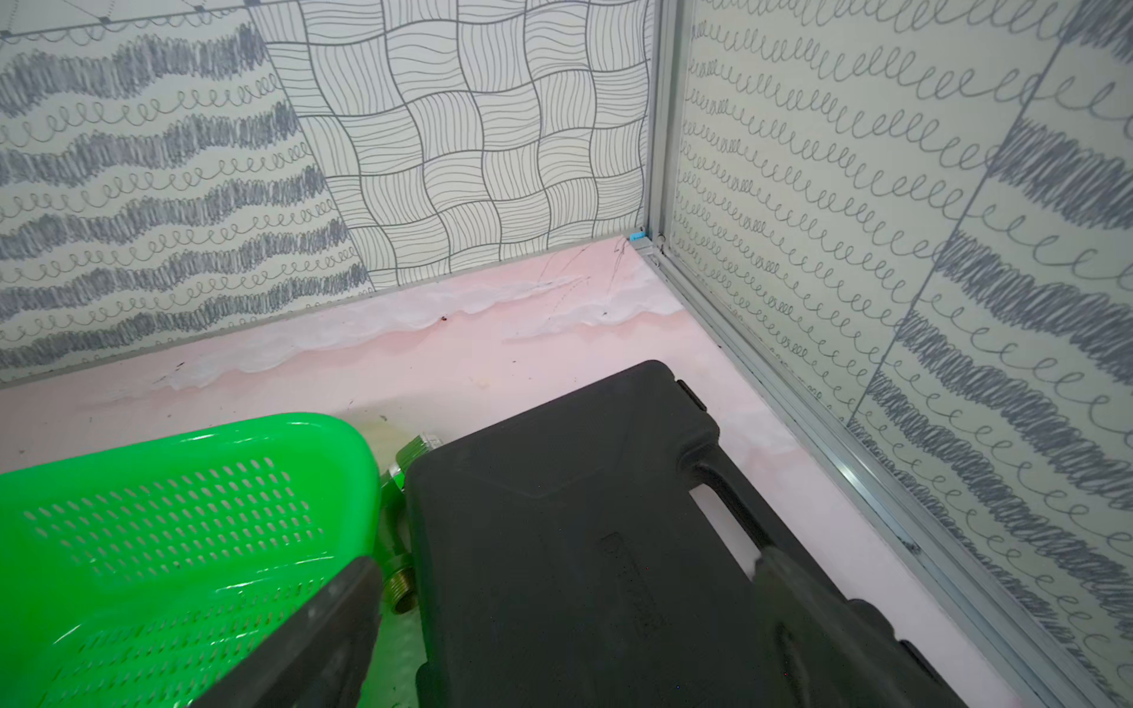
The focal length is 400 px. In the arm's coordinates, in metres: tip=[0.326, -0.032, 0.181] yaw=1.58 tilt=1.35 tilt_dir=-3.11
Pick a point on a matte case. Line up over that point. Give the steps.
Matte case: pixel (583, 478)
Spot straight below the gripper: (583, 687)
Error right in the picture ≈ 0.003 m
Error up in the picture ≈ 0.086 m
Picture right, in the arm's axes = (cos(yaw), sin(yaw)) = (cos(1.58), sin(1.58)) = (-0.009, 1.000)
Picture up, in the arm's axes = (-sin(yaw), cos(yaw)) = (-1.000, -0.009)
Move = error right × picture right + error up × picture up = 0.003 × (-0.009, 1.000) + 0.086 × (-1.000, -0.009) = (-0.086, 0.002) m
Target = tip + move = (0.326, -0.032) + (-0.086, 0.002) = (0.240, -0.030) m
Length of the move = √((-0.086)² + 0.002²) = 0.086 m
Already lined up (within 0.02 m)? 0.086 ≥ 0.02, so no
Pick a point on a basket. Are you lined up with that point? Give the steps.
Basket: pixel (257, 429)
Spot straight below the gripper: (583, 687)
Error right in the picture ≈ -0.177 m
Error up in the picture ≈ 0.101 m
Picture right, in the arm's axes = (cos(yaw), sin(yaw)) = (cos(1.58), sin(1.58)) = (-0.009, 1.000)
Picture up, in the arm's axes = (-sin(yaw), cos(yaw)) = (-1.000, -0.009)
Move = error right × picture right + error up × picture up = -0.177 × (-0.009, 1.000) + 0.101 × (-1.000, -0.009) = (-0.099, -0.178) m
Target = tip + move = (0.326, -0.032) + (-0.099, -0.178) = (0.227, -0.210) m
Length of the move = √((-0.099)² + (-0.178)²) = 0.204 m
Lined up (within 0.02 m)? 0.204 ≥ 0.02, so no
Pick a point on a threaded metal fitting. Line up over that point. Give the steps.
Threaded metal fitting: pixel (402, 592)
Spot straight below the gripper: (583, 687)
Error right in the picture ≈ -0.106 m
Error up in the picture ≈ 0.052 m
Picture right, in the arm's axes = (cos(yaw), sin(yaw)) = (cos(1.58), sin(1.58)) = (-0.009, 1.000)
Picture up, in the arm's axes = (-sin(yaw), cos(yaw)) = (-1.000, -0.009)
Move = error right × picture right + error up × picture up = -0.106 × (-0.009, 1.000) + 0.052 × (-1.000, -0.009) = (-0.051, -0.106) m
Target = tip + move = (0.326, -0.032) + (-0.051, -0.106) = (0.275, -0.138) m
Length of the move = √((-0.051)² + (-0.106)²) = 0.118 m
Already lined up (within 0.02 m)? 0.118 ≥ 0.02, so no
